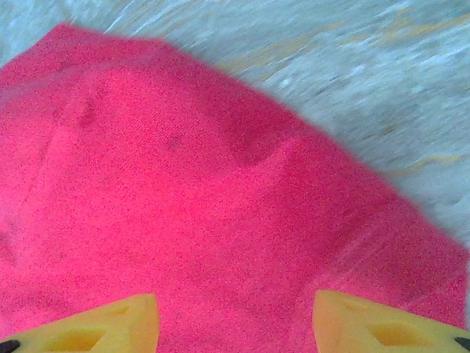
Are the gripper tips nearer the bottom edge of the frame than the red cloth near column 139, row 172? yes
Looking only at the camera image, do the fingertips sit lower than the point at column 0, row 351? no
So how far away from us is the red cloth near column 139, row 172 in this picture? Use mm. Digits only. 151
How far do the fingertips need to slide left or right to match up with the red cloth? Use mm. left: 46
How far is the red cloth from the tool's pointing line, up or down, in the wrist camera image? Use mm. up: 16
